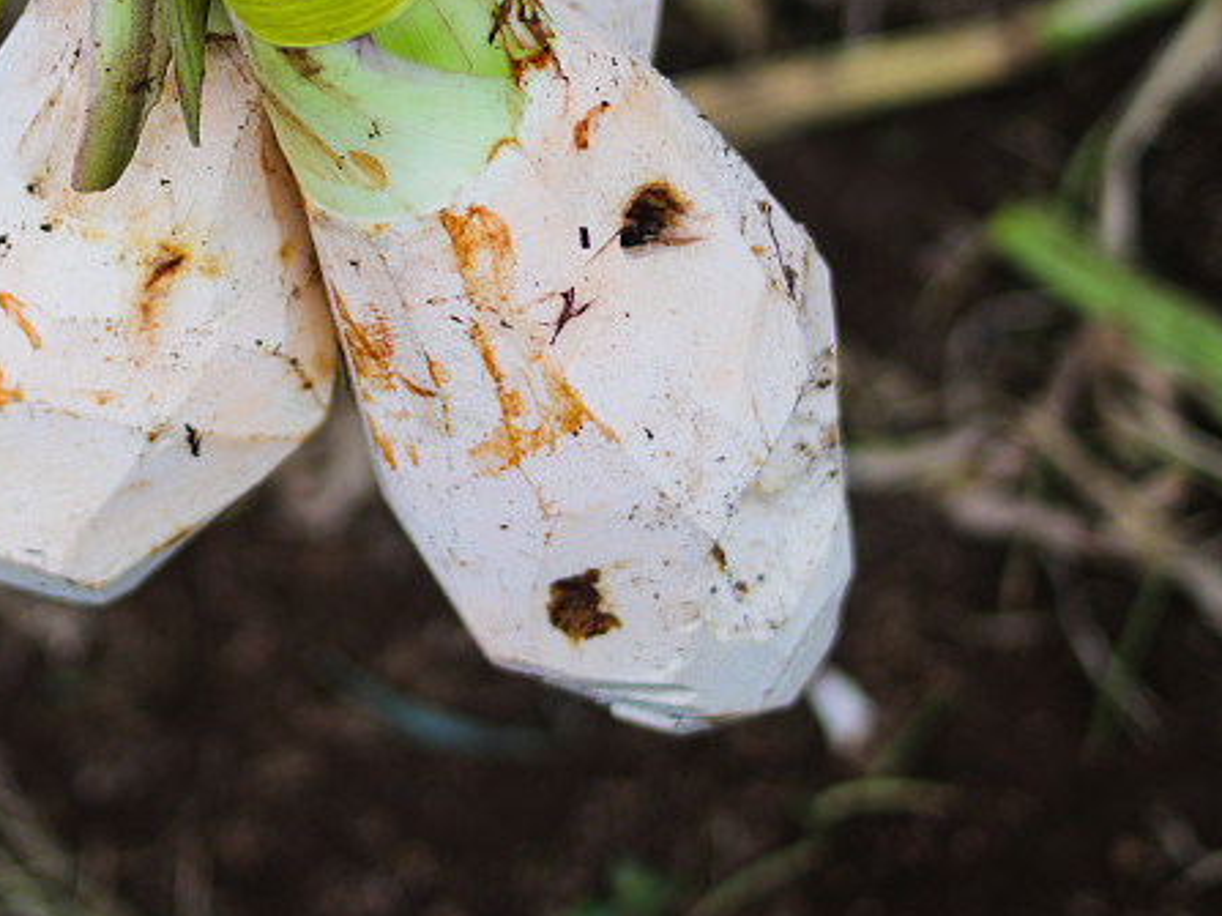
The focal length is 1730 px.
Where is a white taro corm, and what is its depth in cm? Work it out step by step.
Position in the image: (611, 397)
Endpoints: (523, 69), (709, 720)
Span in pixels = sqrt((709 - 523)^2 + (720 - 69)^2) = 677 px
Physical span: about 13.0 cm
Depth = focal length * physical span / span in pixels = 1730 * 13.0 / 677 = 33.2 cm
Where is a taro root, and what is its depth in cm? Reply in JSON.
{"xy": [83, 324], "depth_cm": 33.0}
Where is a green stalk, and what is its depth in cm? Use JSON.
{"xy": [121, 39], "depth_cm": 30.2}
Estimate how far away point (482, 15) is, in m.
0.32
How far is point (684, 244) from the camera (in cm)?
32.7
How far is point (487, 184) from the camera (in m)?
0.32
